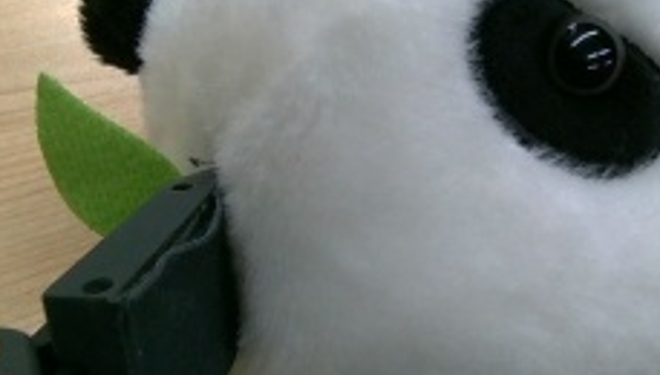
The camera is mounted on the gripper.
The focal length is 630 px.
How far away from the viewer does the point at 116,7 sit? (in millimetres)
113
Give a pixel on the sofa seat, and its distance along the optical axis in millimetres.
No sofa seat in this image
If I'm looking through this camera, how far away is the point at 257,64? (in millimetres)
84
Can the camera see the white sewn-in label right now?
No
